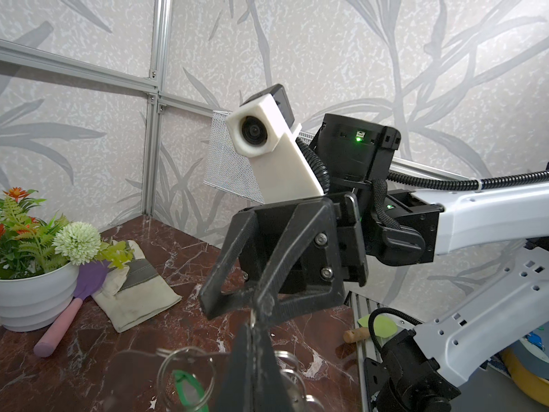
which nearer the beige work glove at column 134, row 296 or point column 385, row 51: The beige work glove at column 134, row 296
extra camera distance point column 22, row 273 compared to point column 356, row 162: 10.0 cm
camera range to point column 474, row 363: 33.2 cm
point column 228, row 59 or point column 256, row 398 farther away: Point column 228, row 59
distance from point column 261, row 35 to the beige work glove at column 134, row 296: 65.7 cm
